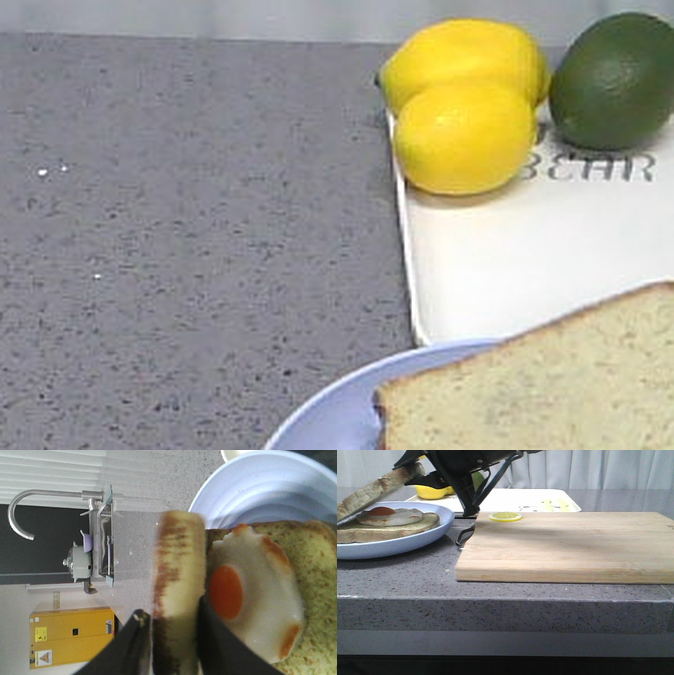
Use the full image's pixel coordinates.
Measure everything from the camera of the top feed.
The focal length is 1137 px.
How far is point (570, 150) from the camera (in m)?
0.63
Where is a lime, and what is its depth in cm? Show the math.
Pixel: (619, 80)
Opposite edges: (567, 49), (669, 118)
Span in pixels = √((669 - 567)² + (118 - 49)²) = 123 px
True span ≈ 6.5 cm
Distance from the camera = focal length × true span / span in pixels = 1137 × 6.5 / 123 = 60.1 cm
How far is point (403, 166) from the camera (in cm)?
57.5
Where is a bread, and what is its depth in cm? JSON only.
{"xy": [614, 425], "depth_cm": 34.0}
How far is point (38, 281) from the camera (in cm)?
52.1
